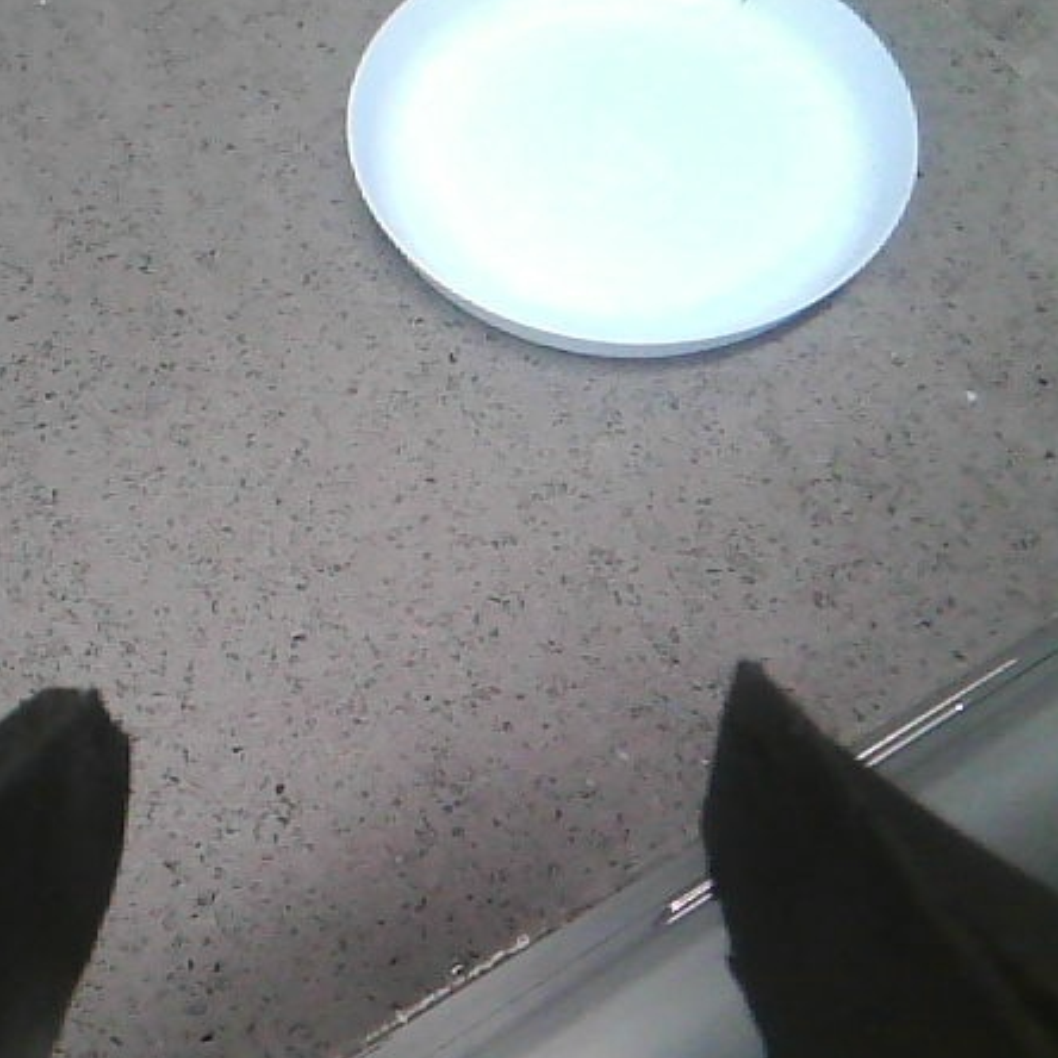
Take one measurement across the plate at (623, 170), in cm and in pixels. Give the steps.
Actual size ≈ 17.6 cm
Edge pixels: (356, 173), (913, 173)
Apparent size = 913 − 356 = 557 px
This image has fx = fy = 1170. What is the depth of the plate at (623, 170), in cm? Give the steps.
Distance from the camera = focal length × actual size ÷ apparent size = 1170 × 17.6 ÷ 557 = 37.0 cm
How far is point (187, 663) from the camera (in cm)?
31.8
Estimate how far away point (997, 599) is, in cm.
32.0
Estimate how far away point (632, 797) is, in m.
0.297
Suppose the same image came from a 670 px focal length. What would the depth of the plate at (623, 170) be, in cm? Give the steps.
Distance from the camera = focal length × actual size ÷ apparent size = 670 × 17.6 ÷ 557 = 21.2 cm
